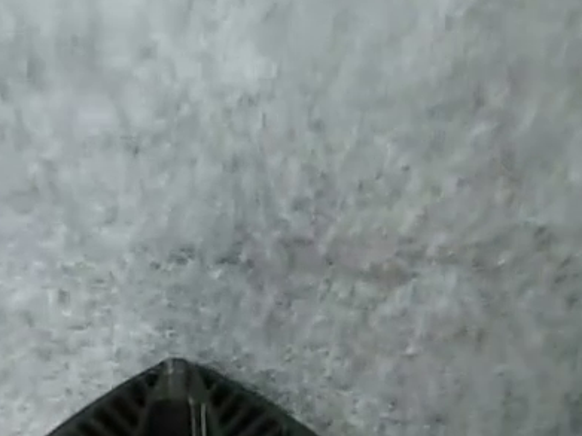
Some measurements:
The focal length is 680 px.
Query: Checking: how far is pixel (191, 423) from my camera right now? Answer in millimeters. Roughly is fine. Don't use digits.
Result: One hundred nine millimetres
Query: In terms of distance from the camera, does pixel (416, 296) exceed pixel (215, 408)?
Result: Yes
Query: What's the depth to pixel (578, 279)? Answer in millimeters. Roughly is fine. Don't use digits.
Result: One hundred thirty-two millimetres
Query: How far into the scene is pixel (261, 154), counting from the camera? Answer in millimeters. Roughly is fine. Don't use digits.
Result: One hundred twenty-two millimetres
